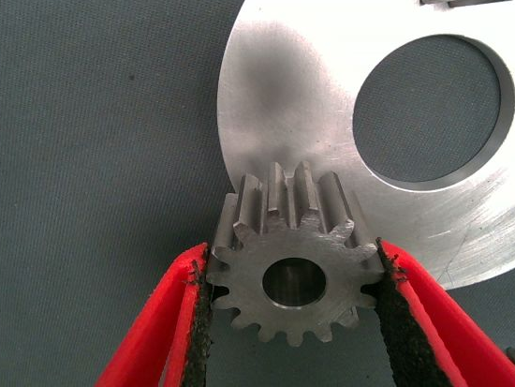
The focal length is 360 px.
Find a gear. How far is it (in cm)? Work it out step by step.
Position in the image: (318, 258)
Edge pixels: (216, 234), (381, 276)
Apparent span = sqrt((381 - 216)^2 + (276 - 234)^2) = 170 px
True span: about 3.9 cm
Distance from the camera = focal length * true span / apparent span = 360 * 3.9 / 170 = 8.3 cm
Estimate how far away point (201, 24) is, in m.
0.113
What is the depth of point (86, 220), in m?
0.139
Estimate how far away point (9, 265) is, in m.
0.147
